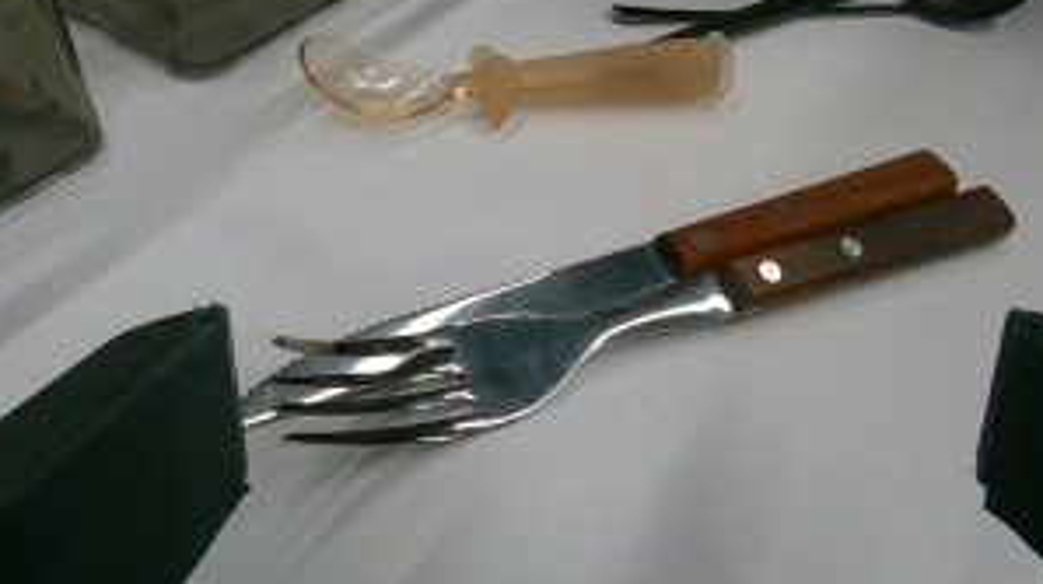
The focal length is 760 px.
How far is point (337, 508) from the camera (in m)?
0.140
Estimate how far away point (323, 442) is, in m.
0.146
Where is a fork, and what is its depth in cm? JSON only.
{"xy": [453, 379], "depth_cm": 15.7}
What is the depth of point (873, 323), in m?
0.190
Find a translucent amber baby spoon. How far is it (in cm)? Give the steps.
Location: (376, 85)
Opposite edges: (313, 82), (729, 79)
Apparent size = sqrt((729 - 313)^2 + (82 - 79)^2) = 416 px
Real size: about 12.6 cm
Distance = focal length * real size / apparent size = 760 * 12.6 / 416 = 23.0 cm
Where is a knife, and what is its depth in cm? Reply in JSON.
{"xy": [911, 180], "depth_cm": 21.1}
